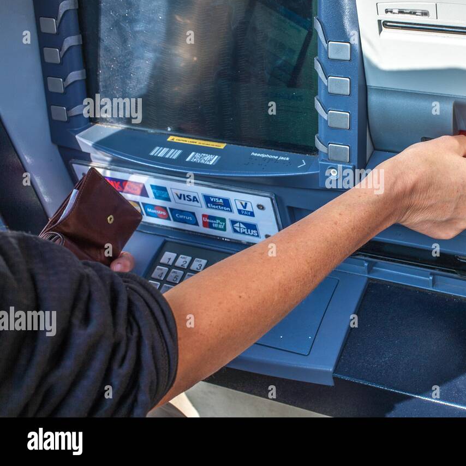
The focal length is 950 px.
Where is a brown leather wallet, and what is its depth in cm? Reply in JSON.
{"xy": [93, 220], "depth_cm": 99.7}
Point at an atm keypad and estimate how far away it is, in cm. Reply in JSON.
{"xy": [179, 263], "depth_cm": 112.9}
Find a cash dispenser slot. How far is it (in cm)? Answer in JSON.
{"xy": [435, 262], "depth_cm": 103.6}
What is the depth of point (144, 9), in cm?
107.4
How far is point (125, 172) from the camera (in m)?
1.127
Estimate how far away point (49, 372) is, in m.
0.700
